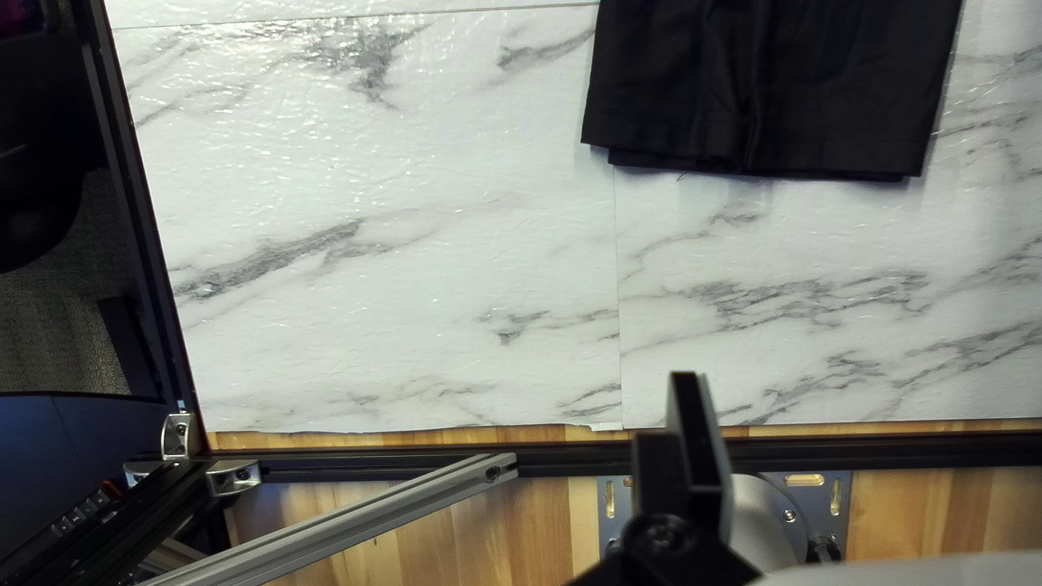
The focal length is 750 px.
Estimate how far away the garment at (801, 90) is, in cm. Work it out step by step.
True size ≈ 20.8 cm
Opposite edges: (589, 90), (941, 90)
Size in pixels = 941 − 589 = 352 px
Distance from the camera = focal length × true size ÷ size in pixels = 750 × 20.8 ÷ 352 = 44.3 cm
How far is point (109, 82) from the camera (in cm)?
47.3
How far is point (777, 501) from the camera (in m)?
0.541
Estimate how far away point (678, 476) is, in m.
0.123
